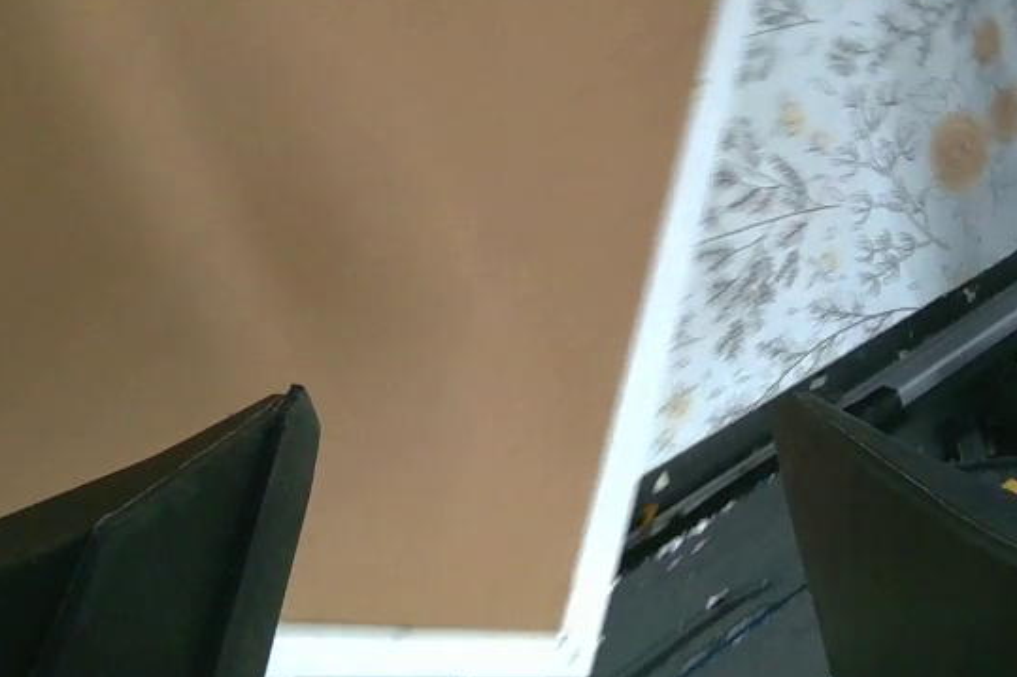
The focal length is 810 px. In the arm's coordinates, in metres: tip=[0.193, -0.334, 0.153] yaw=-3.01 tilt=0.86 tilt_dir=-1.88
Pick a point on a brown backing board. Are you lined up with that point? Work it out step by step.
Brown backing board: at (221, 104)
Going straight down, the gripper lands at: (380, 321)
Error right in the picture ~ -0.044 m
Error up in the picture ~ 0.062 m
Picture right, in the arm's axes = (cos(yaw), sin(yaw)) = (cos(-3.01), sin(-3.01)) = (-0.991, -0.131)
Picture up, in the arm's axes = (-sin(yaw), cos(yaw)) = (0.131, -0.991)
Move = error right * picture right + error up * picture up = -0.044 * (-0.991, -0.131) + 0.062 * (0.131, -0.991) = (0.052, -0.056) m
New position = tip + move = (0.193, -0.334) + (0.052, -0.056) = (0.245, -0.390) m
Distance to move = sqrt(0.052**2 + (-0.056)**2) = 0.076 m
Lined up (within 0.02 m)? 0.076 >= 0.02, so no
